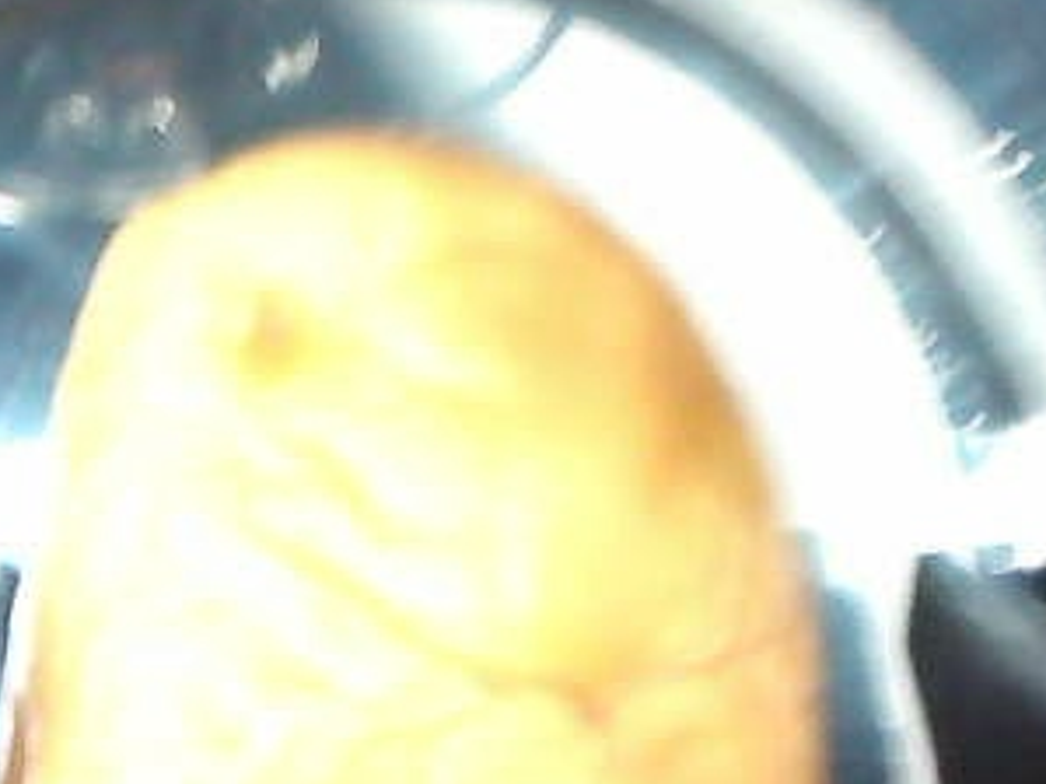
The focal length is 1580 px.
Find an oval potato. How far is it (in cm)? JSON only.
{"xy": [404, 659], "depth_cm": 8.8}
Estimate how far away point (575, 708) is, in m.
0.087
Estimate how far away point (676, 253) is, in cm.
14.1
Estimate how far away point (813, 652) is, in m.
0.098
